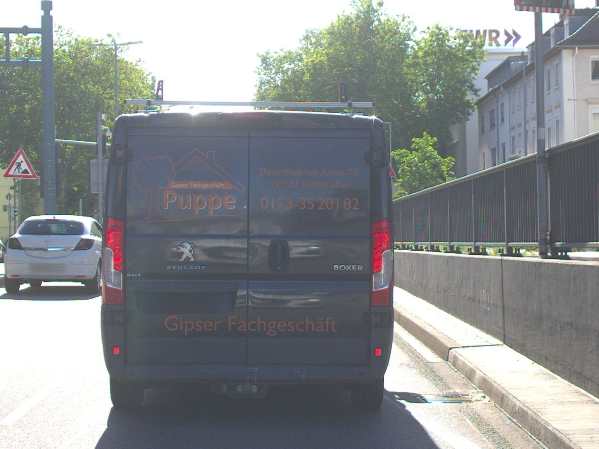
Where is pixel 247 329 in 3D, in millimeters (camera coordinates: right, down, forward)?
(-344, 691, 9313)

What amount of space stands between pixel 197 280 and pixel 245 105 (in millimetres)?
1262

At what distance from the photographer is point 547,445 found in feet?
29.2

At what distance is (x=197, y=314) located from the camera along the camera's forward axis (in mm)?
9342

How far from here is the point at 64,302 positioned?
22.8 metres

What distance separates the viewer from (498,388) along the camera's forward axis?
11.1 meters

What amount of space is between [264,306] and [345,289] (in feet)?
1.82

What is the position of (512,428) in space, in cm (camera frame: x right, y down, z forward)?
(149, 142, 981)

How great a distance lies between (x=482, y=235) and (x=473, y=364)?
18.7 feet

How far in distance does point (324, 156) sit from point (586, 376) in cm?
275

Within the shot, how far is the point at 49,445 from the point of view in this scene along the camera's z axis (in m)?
8.91

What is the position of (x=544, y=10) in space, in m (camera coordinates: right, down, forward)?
(2.17, -1.89, 12.37)

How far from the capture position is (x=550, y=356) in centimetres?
1178

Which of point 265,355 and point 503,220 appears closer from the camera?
point 265,355

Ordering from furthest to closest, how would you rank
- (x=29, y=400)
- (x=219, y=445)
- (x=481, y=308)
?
(x=481, y=308), (x=29, y=400), (x=219, y=445)

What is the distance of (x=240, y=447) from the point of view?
29.2ft

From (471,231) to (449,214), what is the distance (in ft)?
8.07

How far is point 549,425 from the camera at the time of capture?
9112 millimetres

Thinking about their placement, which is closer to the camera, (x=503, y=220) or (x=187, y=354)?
(x=187, y=354)

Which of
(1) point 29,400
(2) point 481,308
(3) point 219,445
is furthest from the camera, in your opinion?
(2) point 481,308

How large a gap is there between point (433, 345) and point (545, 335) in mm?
3566

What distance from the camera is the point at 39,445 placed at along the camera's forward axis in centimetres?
893

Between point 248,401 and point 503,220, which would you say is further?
point 503,220
